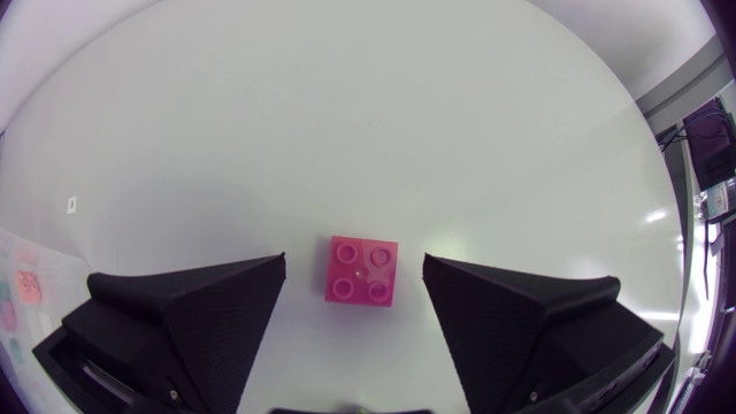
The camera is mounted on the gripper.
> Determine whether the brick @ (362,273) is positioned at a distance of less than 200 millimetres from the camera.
yes
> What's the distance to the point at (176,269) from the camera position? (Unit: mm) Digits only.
125
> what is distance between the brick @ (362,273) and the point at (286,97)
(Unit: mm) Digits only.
118
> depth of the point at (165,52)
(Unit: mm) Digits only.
167
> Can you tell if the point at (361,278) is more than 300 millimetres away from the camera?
no
